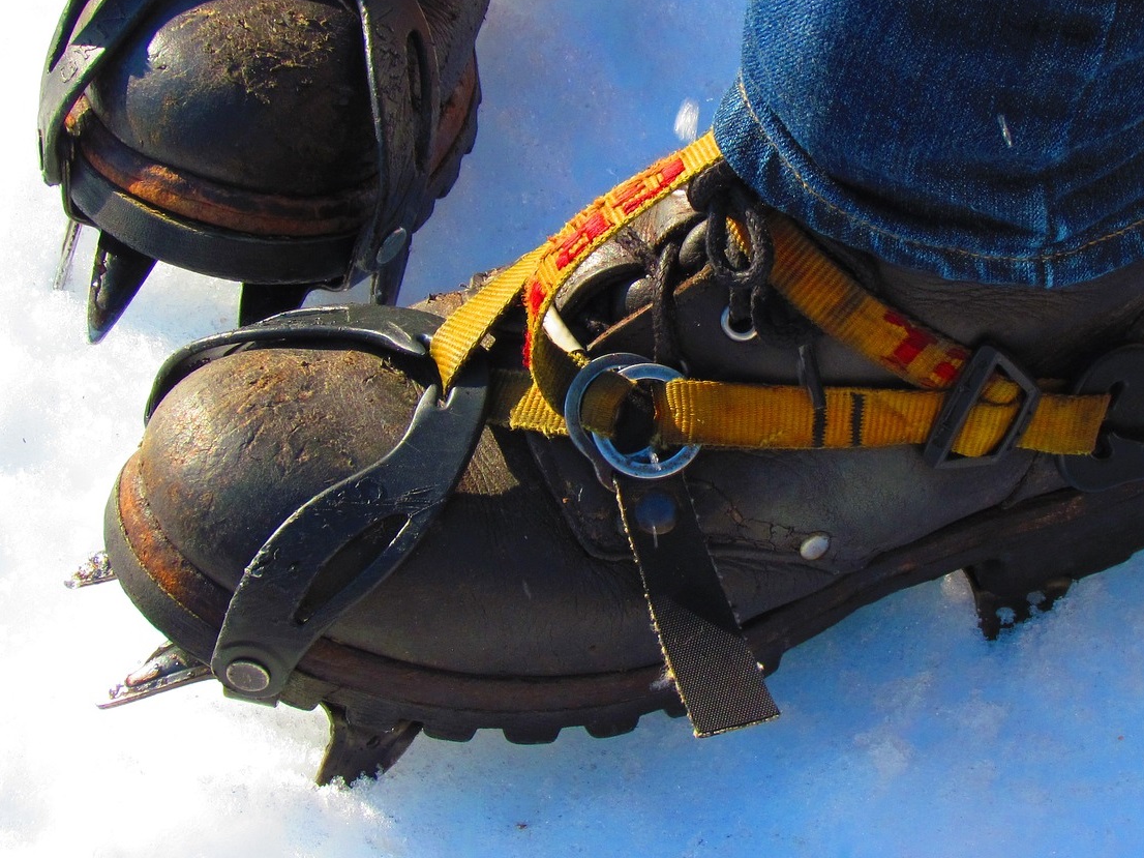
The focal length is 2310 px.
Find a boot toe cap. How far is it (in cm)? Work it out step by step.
Position in the image: (246, 75)
Edge pixels: (109, 66), (364, 85)
Span in pixels = sqrt((364 - 109)^2 + (85 - 66)^2) = 256 px
Real span ≈ 7.2 cm
Distance from the camera = focal length * real span / span in pixels = 2310 * 7.2 / 256 = 65.0 cm
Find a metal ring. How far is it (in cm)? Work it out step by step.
Position in the image: (604, 444)
Edge pixels: (592, 359), (655, 479)
Span in pixels = sqrt((655 - 592)^2 + (479 - 359)^2) = 136 px
Real span ≈ 3.3 cm
Distance from the camera = focal length * real span / span in pixels = 2310 * 3.3 / 136 = 56.1 cm
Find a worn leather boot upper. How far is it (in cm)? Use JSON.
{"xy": [550, 498], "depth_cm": 58.8}
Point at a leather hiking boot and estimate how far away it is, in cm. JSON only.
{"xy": [670, 467], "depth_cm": 57.1}
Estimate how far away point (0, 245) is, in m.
0.734
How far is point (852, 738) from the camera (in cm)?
63.0
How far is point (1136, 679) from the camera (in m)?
0.638
